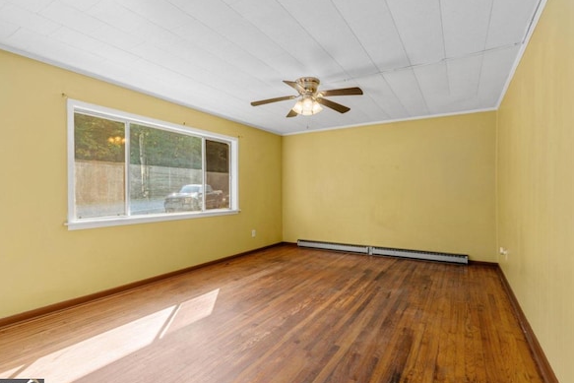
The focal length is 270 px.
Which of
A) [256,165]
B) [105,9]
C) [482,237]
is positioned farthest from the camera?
[256,165]

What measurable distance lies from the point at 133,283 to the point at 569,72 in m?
4.38

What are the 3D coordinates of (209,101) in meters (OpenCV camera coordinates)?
(-1.11, -1.29, 3.92)

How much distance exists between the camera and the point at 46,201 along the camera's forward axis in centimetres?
278

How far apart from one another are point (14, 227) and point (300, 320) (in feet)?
9.16

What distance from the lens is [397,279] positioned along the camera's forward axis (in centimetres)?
369

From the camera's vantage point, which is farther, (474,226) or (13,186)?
(474,226)

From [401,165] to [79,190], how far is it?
4755 millimetres

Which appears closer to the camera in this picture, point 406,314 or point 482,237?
point 406,314

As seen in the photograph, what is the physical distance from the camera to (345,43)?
91.3 inches

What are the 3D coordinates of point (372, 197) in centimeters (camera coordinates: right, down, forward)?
(165, 11, 513)

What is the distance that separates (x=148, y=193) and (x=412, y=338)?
352 centimetres

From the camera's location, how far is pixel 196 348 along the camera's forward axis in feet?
7.07

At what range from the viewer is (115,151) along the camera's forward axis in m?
3.39

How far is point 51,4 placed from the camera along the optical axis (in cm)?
191

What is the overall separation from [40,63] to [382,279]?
181 inches

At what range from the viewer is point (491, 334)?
7.26ft

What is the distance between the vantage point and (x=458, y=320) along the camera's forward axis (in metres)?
2.47

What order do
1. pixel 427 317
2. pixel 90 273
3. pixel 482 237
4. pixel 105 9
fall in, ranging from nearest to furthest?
pixel 105 9 → pixel 427 317 → pixel 90 273 → pixel 482 237

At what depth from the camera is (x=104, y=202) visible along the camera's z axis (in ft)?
10.8

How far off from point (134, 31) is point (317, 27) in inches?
57.8

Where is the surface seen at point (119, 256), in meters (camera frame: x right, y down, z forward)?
(-2.02, 0.78, 3.35)

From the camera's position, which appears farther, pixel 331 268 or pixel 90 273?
pixel 331 268
